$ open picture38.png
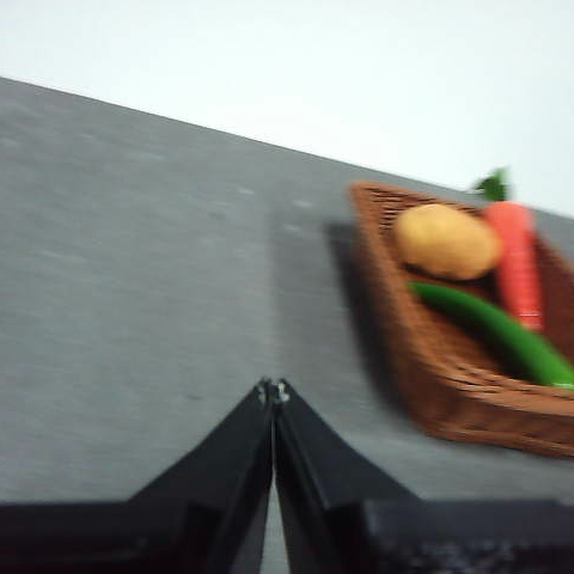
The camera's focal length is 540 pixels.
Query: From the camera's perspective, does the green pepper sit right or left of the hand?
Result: right
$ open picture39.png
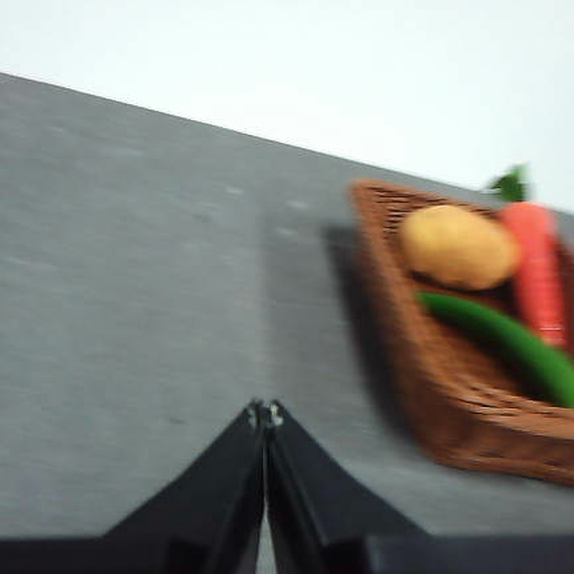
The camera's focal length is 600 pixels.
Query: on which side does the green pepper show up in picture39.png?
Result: right
